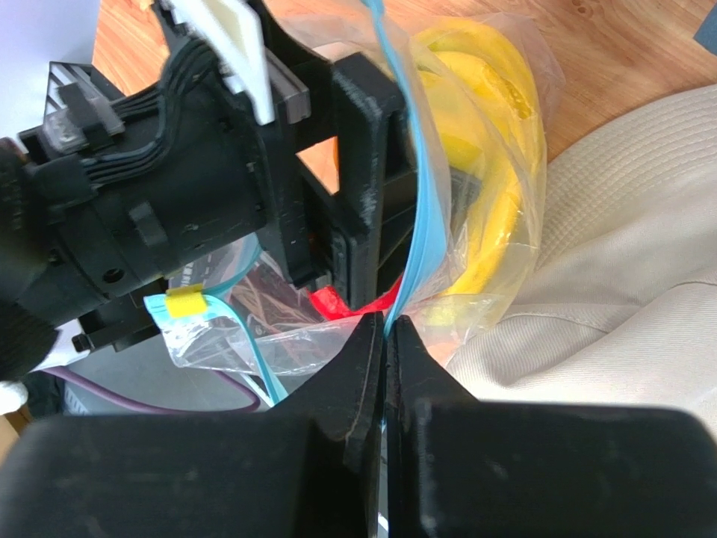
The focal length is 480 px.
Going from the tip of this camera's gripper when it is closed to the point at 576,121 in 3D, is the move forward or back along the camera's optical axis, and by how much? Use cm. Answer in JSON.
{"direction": "forward", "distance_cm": 12.9}

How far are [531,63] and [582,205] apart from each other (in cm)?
8.4

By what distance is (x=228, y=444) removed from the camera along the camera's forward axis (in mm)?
33

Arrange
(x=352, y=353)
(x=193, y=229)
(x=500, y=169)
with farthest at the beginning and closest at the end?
(x=500, y=169), (x=193, y=229), (x=352, y=353)

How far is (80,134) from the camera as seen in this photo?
0.134 meters

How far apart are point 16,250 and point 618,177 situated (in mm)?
260

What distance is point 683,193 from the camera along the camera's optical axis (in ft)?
0.665

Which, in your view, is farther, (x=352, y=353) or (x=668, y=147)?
(x=668, y=147)

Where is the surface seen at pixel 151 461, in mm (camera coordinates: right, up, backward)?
(-14, -13, -33)

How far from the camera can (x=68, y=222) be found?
0.135 m

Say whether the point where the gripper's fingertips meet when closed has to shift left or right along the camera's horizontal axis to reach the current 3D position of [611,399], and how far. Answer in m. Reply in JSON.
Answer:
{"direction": "right", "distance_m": 0.086}

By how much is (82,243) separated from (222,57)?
0.066 metres

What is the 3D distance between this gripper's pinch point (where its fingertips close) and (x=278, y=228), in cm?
4.7

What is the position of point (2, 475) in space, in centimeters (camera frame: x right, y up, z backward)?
(-2.4, -1.4, -3.4)

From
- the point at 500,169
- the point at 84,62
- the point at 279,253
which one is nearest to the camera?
the point at 279,253

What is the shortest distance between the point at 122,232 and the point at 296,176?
5.3 centimetres

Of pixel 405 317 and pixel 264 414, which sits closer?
pixel 264 414

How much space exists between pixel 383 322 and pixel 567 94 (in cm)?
22.0

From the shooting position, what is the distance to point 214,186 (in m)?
0.151

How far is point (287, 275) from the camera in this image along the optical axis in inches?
7.15

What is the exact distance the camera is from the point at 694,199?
0.193 metres

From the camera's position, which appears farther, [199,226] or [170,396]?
[170,396]

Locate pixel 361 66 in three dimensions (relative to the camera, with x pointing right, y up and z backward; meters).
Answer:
(0.001, 0.054, -0.128)

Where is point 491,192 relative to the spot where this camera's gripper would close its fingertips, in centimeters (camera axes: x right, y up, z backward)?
(4.9, 4.9, -5.3)

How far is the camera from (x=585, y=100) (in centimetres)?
27.3

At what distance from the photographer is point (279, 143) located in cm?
13.6

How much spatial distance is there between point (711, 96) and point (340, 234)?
0.204 metres
